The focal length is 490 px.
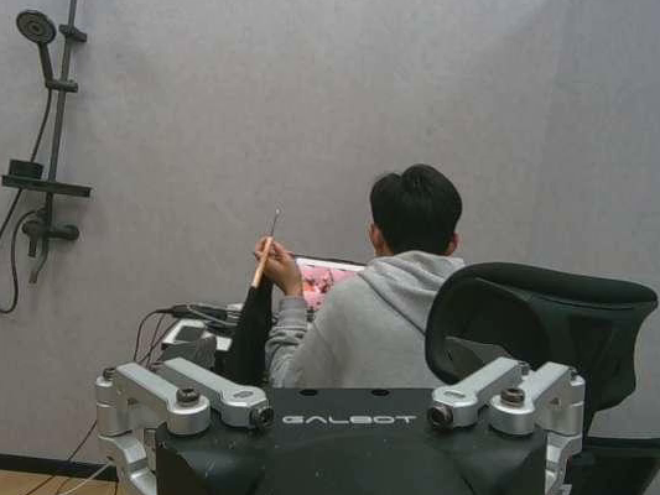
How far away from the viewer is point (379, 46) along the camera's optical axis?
1.724 m

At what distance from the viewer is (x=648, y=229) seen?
1.257 meters

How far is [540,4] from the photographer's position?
68.98 inches

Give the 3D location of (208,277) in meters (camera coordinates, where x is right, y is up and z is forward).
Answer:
(-0.442, -0.110, 1.753)

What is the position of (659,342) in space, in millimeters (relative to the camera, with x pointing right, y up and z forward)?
(780, -224, 1182)

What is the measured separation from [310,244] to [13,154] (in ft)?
3.604

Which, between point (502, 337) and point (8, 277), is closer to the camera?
point (502, 337)

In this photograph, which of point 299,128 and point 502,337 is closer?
point 502,337

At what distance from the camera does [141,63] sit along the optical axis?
5.439 ft

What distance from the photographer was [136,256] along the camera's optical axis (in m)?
1.721

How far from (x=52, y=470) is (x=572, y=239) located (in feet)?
6.521

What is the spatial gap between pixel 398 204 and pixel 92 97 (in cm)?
128.7

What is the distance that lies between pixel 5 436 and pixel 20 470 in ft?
0.456

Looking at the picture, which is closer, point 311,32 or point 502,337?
point 502,337

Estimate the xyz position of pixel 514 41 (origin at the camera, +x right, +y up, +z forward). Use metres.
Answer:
(0.668, 0.748, 1.759)

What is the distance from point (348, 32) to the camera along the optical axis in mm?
1710

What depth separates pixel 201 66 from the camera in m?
1.677

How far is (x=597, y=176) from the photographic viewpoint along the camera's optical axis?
1476 mm

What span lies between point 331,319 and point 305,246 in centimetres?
94.1

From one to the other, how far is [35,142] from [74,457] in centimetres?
115.5

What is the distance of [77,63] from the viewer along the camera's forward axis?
1.638m
